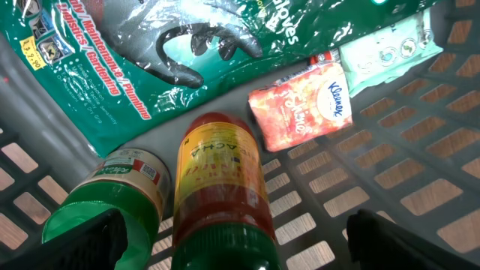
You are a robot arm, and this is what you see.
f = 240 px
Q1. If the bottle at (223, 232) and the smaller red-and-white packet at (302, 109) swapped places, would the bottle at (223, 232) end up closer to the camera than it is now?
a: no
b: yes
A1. a: no

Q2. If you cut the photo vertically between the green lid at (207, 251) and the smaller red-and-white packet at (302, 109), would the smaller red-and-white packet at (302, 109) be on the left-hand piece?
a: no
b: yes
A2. a: no

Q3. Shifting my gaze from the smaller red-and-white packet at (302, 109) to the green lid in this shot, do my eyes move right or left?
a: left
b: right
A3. a: left

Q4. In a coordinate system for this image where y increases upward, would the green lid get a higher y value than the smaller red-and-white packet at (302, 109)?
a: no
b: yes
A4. a: no

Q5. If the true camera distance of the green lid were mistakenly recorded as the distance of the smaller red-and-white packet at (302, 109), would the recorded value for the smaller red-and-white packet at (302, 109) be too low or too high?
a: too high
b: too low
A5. b: too low

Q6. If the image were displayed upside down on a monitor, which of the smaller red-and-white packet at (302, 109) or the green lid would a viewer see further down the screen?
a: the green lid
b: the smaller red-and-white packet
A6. b: the smaller red-and-white packet

